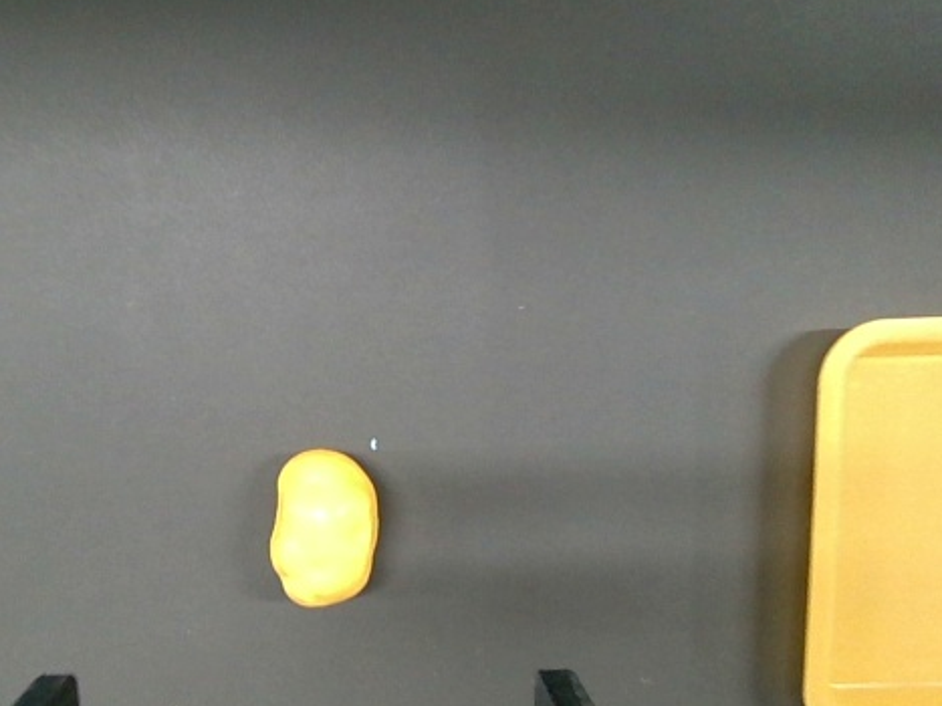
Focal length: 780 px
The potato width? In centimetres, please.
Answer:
6.3
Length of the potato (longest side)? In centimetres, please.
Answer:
9.3
